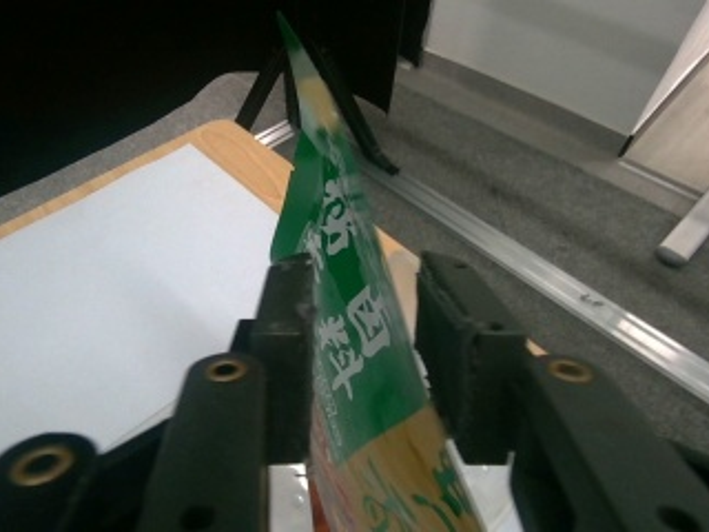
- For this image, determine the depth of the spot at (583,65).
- Around 141.5 centimeters.
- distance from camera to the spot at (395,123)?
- Around 159.0 centimeters.
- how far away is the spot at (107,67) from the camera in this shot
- Around 99.8 centimeters.
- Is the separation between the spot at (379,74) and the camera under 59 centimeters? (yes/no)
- No.
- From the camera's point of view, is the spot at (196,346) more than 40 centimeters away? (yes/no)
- No.
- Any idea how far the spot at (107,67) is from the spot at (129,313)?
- Around 88.0 centimeters.
